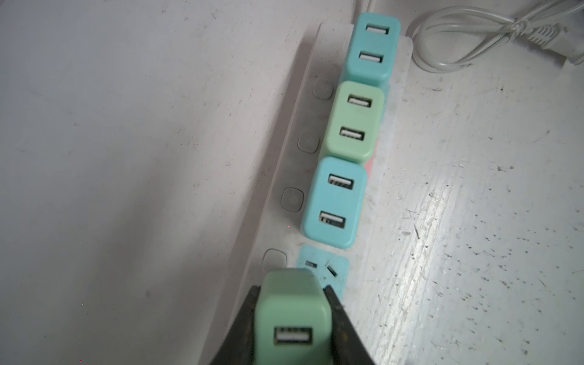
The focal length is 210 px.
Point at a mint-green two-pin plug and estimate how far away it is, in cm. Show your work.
Position in the image: (293, 321)
Edges: (254, 316), (331, 316)
Size in the image = 331 - 254 = 77 px
Real size ≈ 2.5 cm
Distance = focal length · real size / size in the image = 210 · 2.5 / 77 = 6.8 cm
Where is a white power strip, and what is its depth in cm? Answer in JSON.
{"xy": [278, 234], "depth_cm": 14.3}
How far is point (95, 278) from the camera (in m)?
0.175
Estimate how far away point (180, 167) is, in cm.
18.8
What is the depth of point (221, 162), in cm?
18.6
